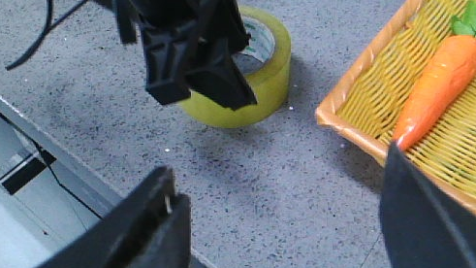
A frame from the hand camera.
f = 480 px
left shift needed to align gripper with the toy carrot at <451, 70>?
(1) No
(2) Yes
(1)
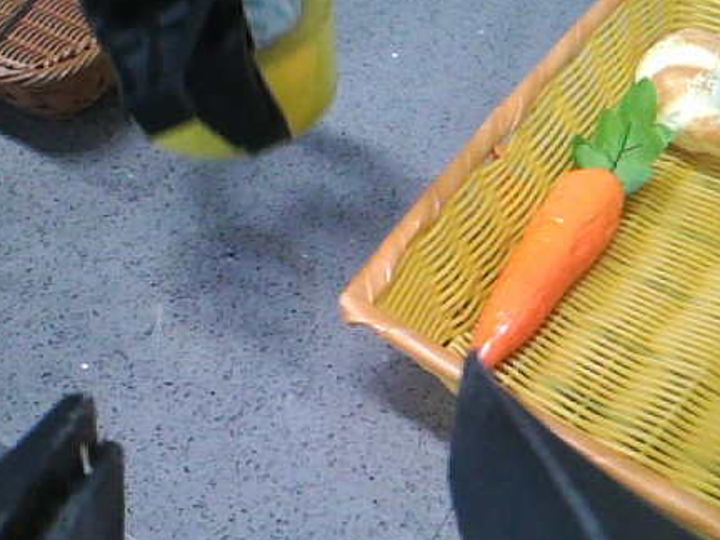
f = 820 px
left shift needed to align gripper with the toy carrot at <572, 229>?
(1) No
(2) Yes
(1)
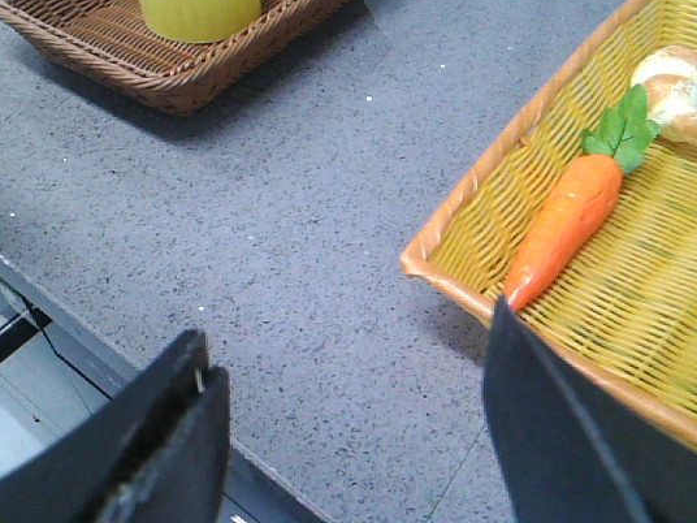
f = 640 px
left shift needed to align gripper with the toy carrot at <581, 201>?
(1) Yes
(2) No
(2)
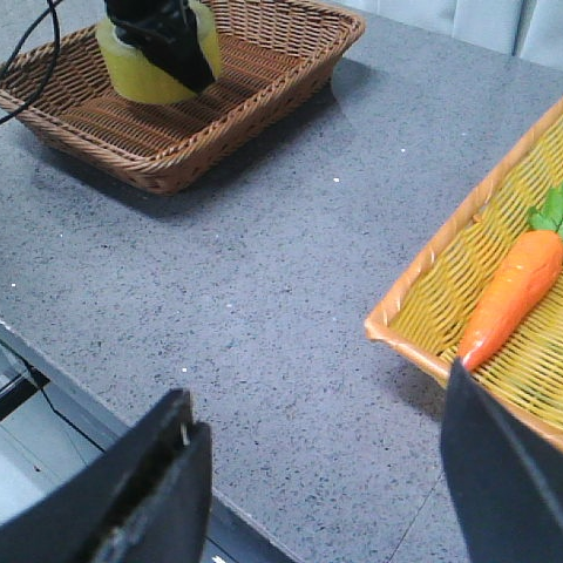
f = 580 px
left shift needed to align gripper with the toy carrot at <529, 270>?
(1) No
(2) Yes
(1)
